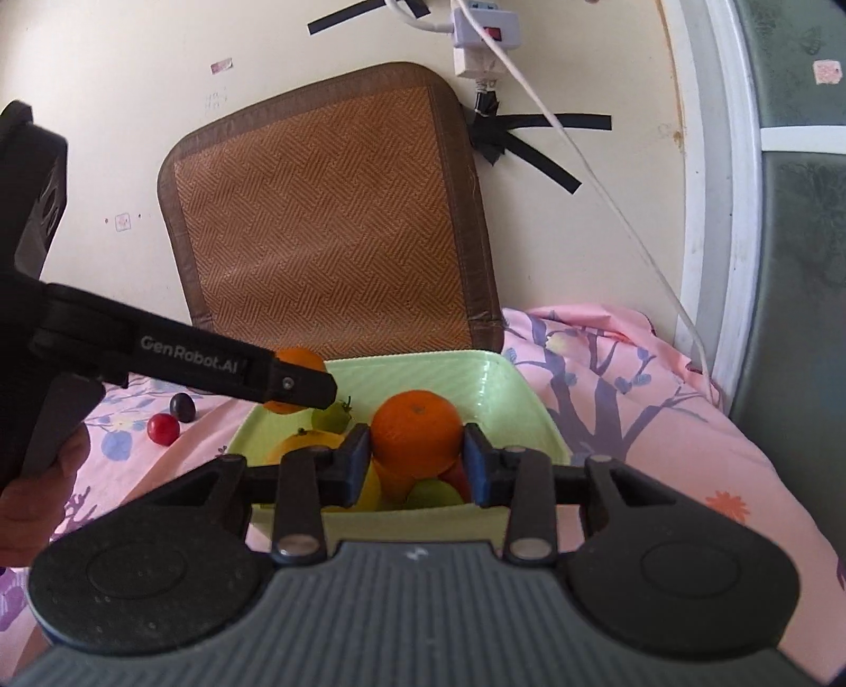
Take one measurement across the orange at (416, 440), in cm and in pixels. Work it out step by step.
Actual size ≈ 3.4 cm
Edge pixels: (416, 390), (416, 479)
Apparent size = 479 − 390 = 89 px
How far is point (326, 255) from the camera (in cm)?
41.2
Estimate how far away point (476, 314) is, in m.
0.419
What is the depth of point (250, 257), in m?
0.427
